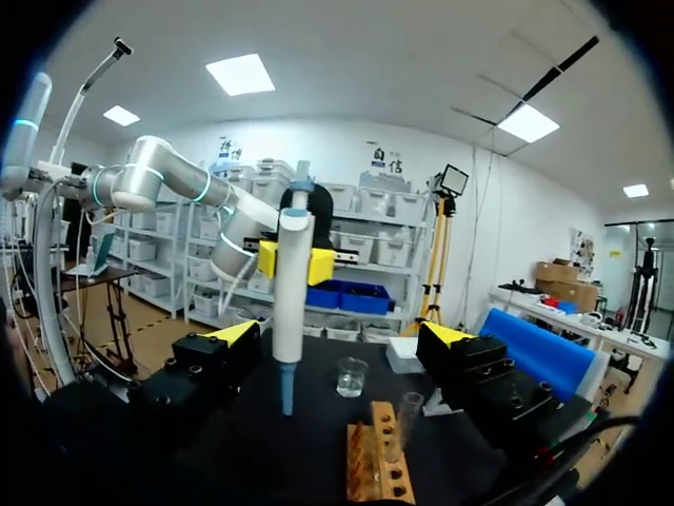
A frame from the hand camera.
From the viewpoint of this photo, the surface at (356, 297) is 71.2 in away.
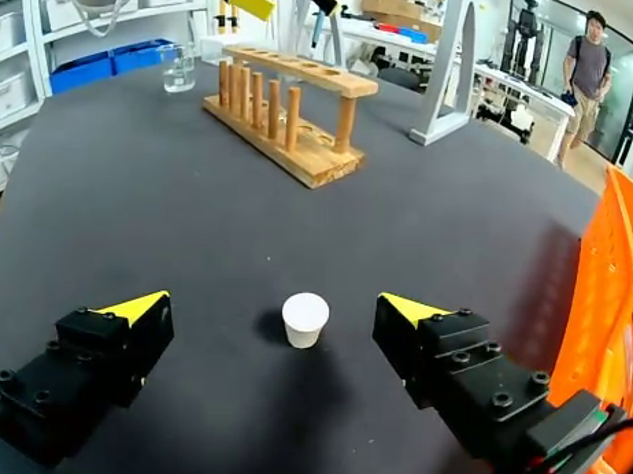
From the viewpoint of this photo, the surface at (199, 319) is 5.8 in away.
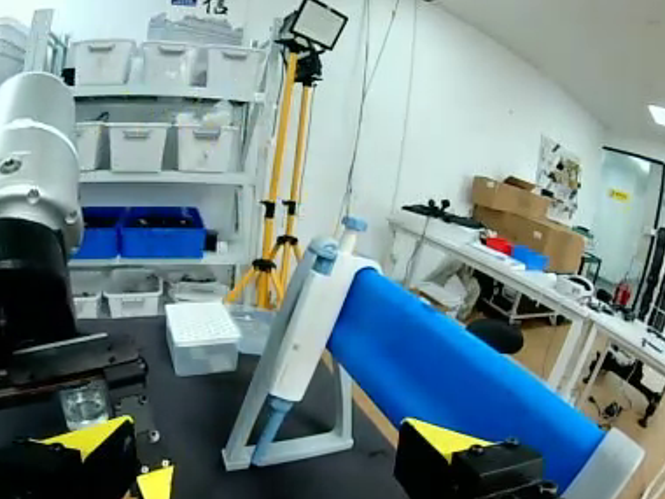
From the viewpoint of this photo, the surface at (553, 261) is 107.4 in away.
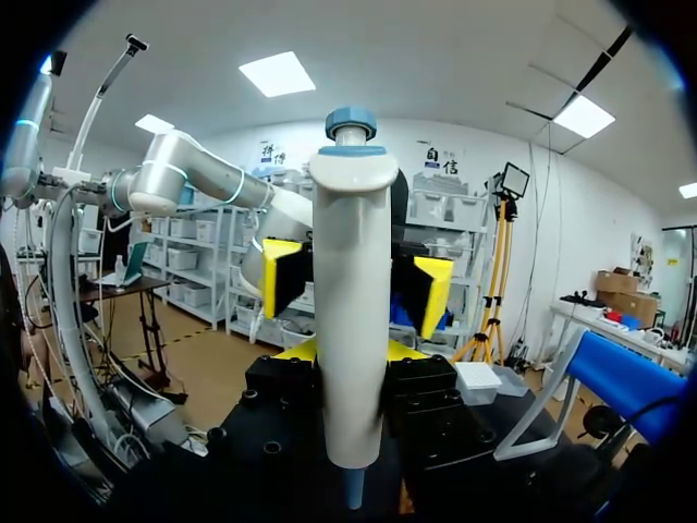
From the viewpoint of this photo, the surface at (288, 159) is 99.6 in away.
